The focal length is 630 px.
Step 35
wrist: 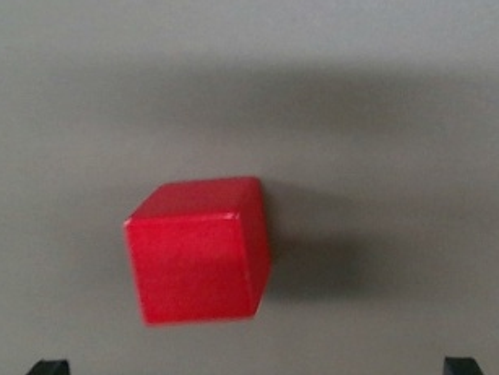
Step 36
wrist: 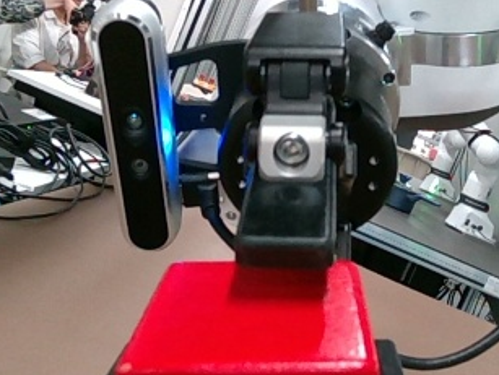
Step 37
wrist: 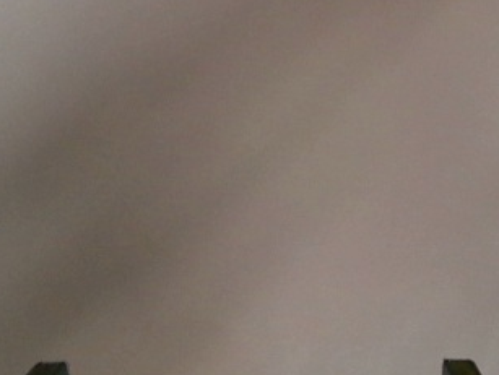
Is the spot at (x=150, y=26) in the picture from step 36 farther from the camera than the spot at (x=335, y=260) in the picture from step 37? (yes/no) no
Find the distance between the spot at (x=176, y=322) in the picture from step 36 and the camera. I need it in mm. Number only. 135
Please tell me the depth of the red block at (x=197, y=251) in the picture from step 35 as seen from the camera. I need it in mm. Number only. 264
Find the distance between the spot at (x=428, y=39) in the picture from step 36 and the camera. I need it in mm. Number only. 349
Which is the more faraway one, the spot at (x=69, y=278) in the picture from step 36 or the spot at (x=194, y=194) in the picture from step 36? spot at (x=69, y=278) in the picture from step 36
